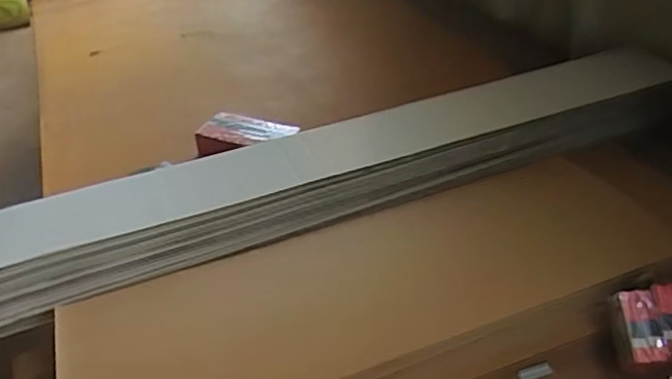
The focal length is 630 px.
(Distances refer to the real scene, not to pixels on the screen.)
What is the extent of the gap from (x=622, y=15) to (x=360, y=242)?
2.063 ft

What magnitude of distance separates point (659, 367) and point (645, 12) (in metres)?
0.630

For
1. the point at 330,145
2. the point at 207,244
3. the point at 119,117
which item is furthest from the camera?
the point at 119,117

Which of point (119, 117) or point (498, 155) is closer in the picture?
point (498, 155)

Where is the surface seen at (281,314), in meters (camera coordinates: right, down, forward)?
(-0.058, 0.133, 0.668)

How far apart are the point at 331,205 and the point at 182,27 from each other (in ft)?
2.308

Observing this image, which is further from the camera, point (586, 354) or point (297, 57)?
point (297, 57)

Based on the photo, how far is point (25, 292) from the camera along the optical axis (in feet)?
2.244

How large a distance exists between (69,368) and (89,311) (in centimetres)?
6.2

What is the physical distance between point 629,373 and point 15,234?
711mm

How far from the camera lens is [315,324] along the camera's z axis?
2.169 ft

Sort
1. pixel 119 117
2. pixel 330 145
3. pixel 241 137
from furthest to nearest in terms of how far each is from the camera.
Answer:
pixel 119 117 > pixel 241 137 > pixel 330 145

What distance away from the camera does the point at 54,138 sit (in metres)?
1.088

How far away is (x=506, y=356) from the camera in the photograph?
2.053 ft

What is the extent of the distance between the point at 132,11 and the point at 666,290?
1.166 m

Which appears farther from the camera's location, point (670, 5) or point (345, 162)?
point (670, 5)

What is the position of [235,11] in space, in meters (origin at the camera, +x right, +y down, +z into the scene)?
(-0.220, -0.390, 1.370)

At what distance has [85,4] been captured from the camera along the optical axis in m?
1.402

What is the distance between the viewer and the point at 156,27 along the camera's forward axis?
4.284ft

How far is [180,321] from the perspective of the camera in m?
0.651

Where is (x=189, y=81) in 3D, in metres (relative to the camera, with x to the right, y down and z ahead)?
(-0.278, -0.205, 1.183)

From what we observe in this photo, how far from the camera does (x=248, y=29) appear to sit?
1.322m

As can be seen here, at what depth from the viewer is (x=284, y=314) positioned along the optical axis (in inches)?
26.33
